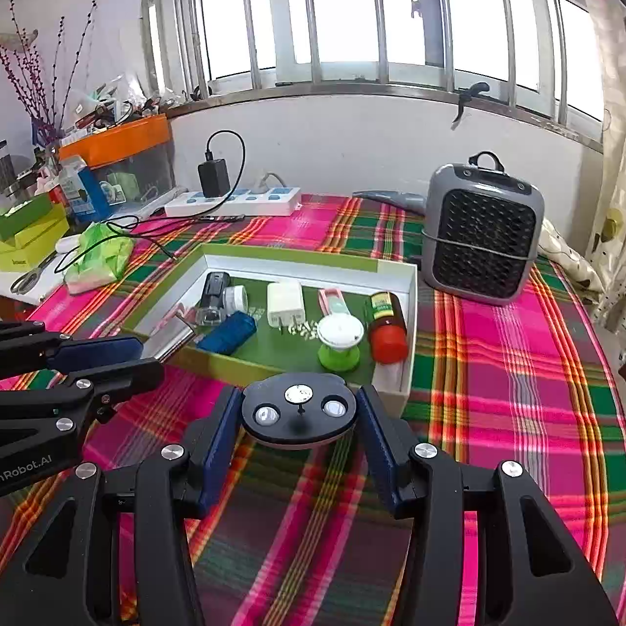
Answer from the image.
1. gripper aperture needed for the black disc at (303, 409) (mm)?
42 millimeters
2. need distance the grey heater at (483, 217) to the black disc at (303, 409)
(in mm)
227 millimeters
3. What's farther from the viewpoint: the black disc at (303, 409) or the grey heater at (483, 217)?
the grey heater
